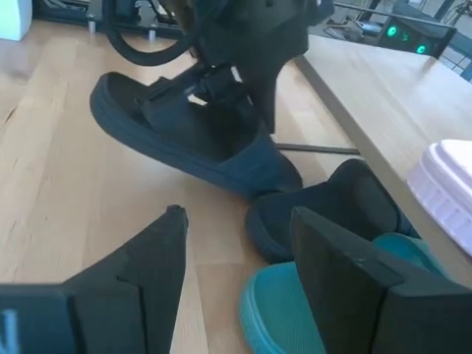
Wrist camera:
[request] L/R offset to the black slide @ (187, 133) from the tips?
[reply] Left by 2.6 cm.
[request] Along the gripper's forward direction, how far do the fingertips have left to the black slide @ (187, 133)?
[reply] 14.5 cm.
